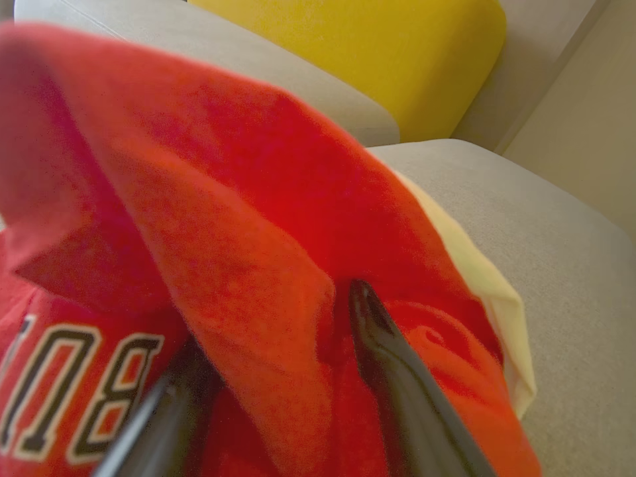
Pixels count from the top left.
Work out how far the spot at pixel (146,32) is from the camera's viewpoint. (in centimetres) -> Looks like 66.9 centimetres.
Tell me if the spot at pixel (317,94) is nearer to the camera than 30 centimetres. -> No
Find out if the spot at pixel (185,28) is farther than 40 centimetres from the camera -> Yes
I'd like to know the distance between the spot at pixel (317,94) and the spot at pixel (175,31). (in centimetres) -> Around 41.2 centimetres.
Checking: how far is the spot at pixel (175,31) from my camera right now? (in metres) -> Looks like 0.732 metres.
